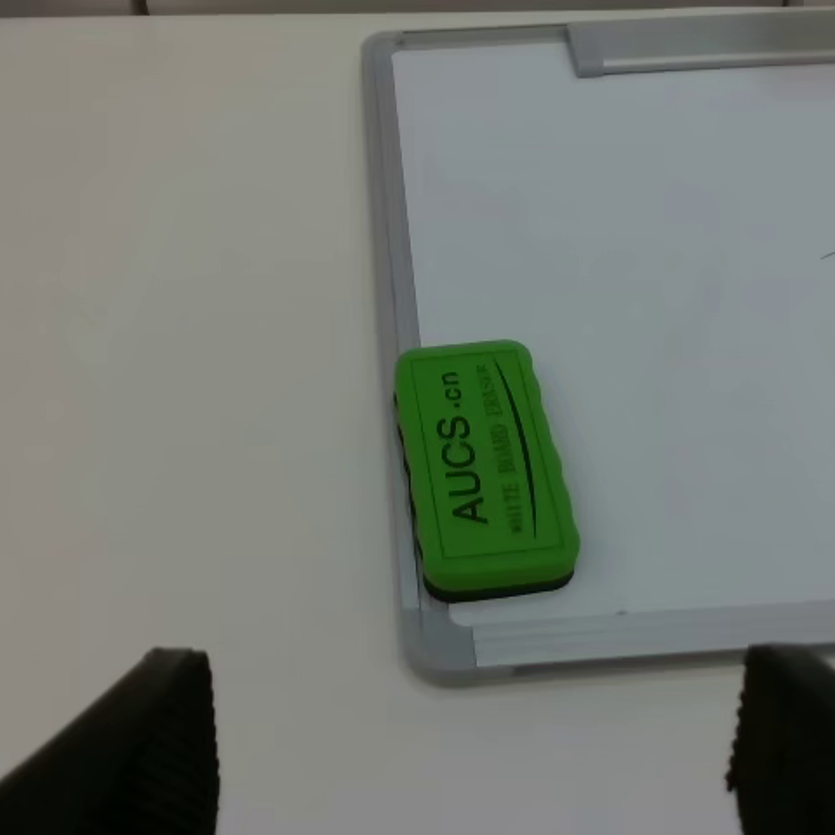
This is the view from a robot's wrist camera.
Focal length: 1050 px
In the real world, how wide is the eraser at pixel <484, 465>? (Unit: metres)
Maybe 0.058 m.

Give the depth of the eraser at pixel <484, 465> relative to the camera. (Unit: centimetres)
I'd estimate 39.7 cm.

